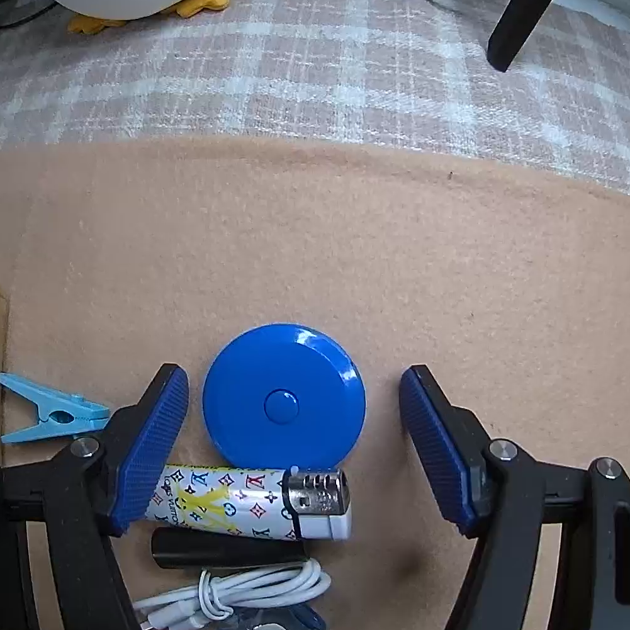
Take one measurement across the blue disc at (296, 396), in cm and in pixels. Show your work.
Real size ≈ 4.9 cm
Opposite edges: (202, 393), (364, 399)
Apparent size = sqrt((364 - 202)^2 + (399 - 393)^2) = 162 px
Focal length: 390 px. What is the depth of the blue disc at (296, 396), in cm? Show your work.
Depth = focal length * real size / apparent size = 390 * 4.9 / 162 = 11.8 cm
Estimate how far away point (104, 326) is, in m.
0.133
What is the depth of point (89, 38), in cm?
17.9
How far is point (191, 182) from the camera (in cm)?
14.4
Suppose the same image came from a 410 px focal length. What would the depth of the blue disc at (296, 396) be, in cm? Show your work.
Depth = focal length * real size / apparent size = 410 * 4.9 / 162 = 12.4 cm
